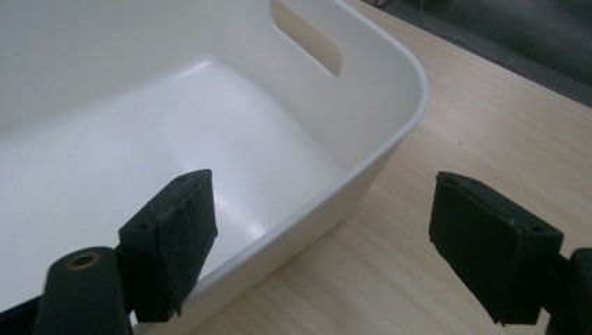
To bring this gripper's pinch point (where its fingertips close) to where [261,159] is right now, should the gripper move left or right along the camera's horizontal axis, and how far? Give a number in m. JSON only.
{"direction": "left", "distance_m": 0.031}

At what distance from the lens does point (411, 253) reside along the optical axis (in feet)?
0.585

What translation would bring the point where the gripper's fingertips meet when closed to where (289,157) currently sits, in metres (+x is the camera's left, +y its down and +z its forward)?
(0.012, -0.016, 0.089)

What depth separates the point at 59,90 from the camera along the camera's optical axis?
20.6 centimetres

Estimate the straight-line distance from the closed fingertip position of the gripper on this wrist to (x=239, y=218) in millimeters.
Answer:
82

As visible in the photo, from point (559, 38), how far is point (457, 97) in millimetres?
1631

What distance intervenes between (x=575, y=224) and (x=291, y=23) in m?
0.279

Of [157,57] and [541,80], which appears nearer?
[157,57]

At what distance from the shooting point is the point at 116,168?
0.642ft

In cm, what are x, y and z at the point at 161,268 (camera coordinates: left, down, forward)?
(2.9, 2.2, 6.6)

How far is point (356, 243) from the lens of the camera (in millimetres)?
181

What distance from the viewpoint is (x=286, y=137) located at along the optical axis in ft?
0.689

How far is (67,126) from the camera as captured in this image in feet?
0.698

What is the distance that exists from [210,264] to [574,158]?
270 millimetres

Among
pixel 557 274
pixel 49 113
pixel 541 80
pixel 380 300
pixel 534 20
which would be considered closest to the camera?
pixel 557 274

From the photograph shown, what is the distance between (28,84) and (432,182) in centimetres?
27.6

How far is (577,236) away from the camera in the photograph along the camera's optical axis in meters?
0.192

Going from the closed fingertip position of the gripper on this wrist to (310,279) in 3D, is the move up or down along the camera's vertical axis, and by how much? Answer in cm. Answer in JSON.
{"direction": "down", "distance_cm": 5.4}

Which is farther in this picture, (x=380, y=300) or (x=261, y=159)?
(x=261, y=159)

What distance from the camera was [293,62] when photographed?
21.1 cm

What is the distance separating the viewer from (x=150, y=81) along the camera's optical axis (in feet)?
0.766

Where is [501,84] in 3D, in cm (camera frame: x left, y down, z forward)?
(-18.3, -7.4, 26.5)

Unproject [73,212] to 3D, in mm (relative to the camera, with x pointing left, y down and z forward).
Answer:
(133, 27, 180)

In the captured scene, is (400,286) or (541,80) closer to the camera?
(400,286)

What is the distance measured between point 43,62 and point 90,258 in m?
0.198

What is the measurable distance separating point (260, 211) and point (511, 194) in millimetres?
171

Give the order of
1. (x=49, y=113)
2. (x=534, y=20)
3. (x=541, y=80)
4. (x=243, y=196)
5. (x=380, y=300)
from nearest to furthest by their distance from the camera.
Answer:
(x=380, y=300)
(x=243, y=196)
(x=49, y=113)
(x=541, y=80)
(x=534, y=20)
